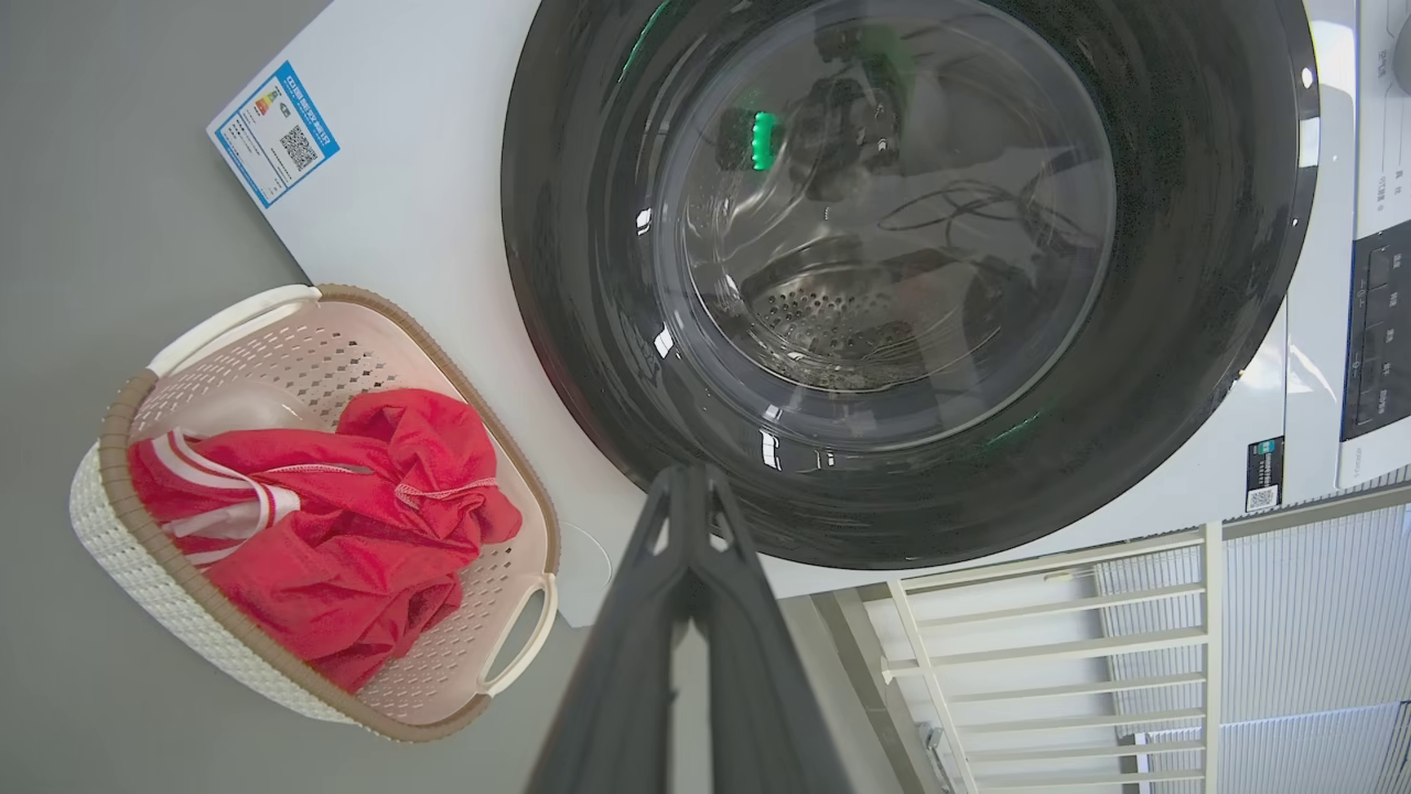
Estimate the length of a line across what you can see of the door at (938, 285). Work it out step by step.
True size ≈ 44.4 cm
Endpoints: (514, 285), (1286, 285)
Size in pixels = 1286 − 514 = 772 px
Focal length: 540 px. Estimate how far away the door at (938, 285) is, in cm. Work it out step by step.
Depth = focal length × true size ÷ size in pixels = 540 × 44.4 ÷ 772 = 31.1 cm
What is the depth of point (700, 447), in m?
0.411
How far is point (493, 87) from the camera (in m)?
0.339
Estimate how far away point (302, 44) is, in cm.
35.3
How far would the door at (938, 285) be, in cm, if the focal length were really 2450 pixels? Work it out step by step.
Depth = focal length × true size ÷ size in pixels = 2450 × 44.4 ÷ 772 = 140.9 cm
